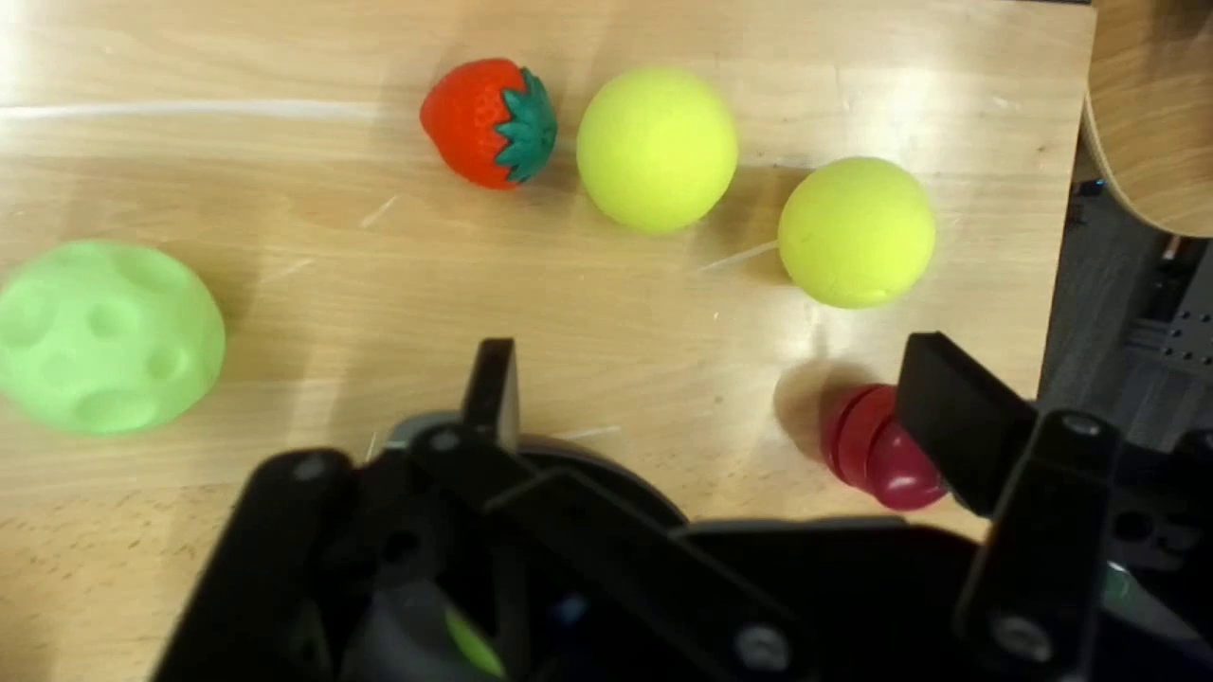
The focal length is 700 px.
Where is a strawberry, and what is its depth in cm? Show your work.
Pixel: (474, 121)
Endpoints: (457, 67), (529, 178)
Span in pixels = sqrt((529 - 457)^2 + (178 - 67)^2) = 132 px
Physical span: about 4.3 cm
Depth = focal length * physical span / span in pixels = 700 * 4.3 / 132 = 22.8 cm
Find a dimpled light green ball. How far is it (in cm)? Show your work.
Pixel: (109, 336)
Endpoints: (112, 242), (112, 434)
Span in pixels = 434 - 242 = 192 px
Physical span: about 6.1 cm
Depth = focal length * physical span / span in pixels = 700 * 6.1 / 192 = 22.2 cm
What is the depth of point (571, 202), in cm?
29.0
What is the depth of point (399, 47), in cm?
27.1
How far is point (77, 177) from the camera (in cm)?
25.8
